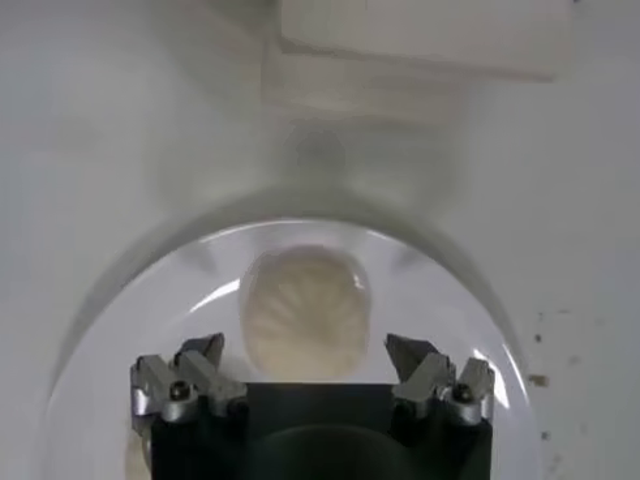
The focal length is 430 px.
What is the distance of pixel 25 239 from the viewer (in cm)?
26.5

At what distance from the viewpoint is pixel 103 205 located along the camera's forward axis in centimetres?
27.5

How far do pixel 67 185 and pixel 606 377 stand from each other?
40.3 centimetres

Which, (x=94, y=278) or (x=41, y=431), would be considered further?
(x=94, y=278)

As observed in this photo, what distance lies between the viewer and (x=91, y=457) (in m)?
0.247

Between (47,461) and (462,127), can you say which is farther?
(462,127)

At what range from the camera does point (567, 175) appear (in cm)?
32.9

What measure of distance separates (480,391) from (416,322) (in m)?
0.127

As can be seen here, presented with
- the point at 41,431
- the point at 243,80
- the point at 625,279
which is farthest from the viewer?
the point at 625,279

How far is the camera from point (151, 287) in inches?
9.86

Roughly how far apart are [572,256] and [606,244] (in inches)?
1.11

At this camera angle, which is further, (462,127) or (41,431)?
(462,127)

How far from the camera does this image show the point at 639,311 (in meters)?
0.330

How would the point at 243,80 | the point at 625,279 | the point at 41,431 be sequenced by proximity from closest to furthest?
the point at 41,431
the point at 243,80
the point at 625,279

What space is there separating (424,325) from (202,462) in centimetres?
18.9

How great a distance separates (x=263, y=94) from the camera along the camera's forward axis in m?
0.297

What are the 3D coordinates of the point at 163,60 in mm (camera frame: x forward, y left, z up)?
(288, 109, 124)

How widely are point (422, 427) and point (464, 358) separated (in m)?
0.146

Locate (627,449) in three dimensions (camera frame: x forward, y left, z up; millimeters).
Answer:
(322, -219, -150)

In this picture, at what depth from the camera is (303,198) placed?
29.6 centimetres

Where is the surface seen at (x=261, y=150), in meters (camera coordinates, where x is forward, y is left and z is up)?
(0.294, 0.041, 0.062)

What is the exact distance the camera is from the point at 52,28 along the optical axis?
278 mm

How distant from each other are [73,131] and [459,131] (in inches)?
10.64
